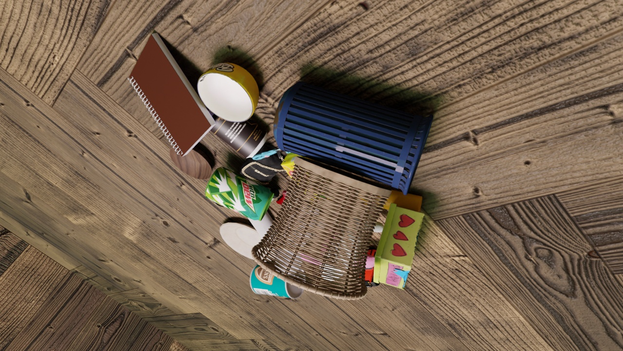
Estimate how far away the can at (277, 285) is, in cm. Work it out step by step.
Opposite edges: (251, 271), (298, 297)
Real size ≈ 16.7 cm
Size in the image = √((298 - 251)² + (297 - 271)²) = 54 px
Focal length ≈ 450 px
Distance from the camera = focal length · real size / size in the image = 450 · 16.7 / 54 = 139.2 cm
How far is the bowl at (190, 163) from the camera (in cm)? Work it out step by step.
Opposite edges: (174, 163), (210, 164)
Real size ≈ 9.2 cm
Size in the image = √((210 - 174)² + (164 - 163)²) = 36 px
Distance from the camera = focal length · real size / size in the image = 450 · 9.2 / 36 = 115.0 cm
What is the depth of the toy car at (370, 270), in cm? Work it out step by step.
Opposite edges: (369, 249), (371, 287)
Real size ≈ 9.5 cm
Size in the image = √((371 - 369)² + (287 - 249)²) = 38 px
Distance from the camera = focal length · real size / size in the image = 450 · 9.5 / 38 = 112.5 cm
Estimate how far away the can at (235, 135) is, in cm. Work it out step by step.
Opposite edges: (217, 118), (258, 151)
Real size ≈ 11.2 cm
Size in the image = √((258 - 217)² + (151 - 118)²) = 53 px
Distance from the camera = focal length · real size / size in the image = 450 · 11.2 / 53 = 95.1 cm
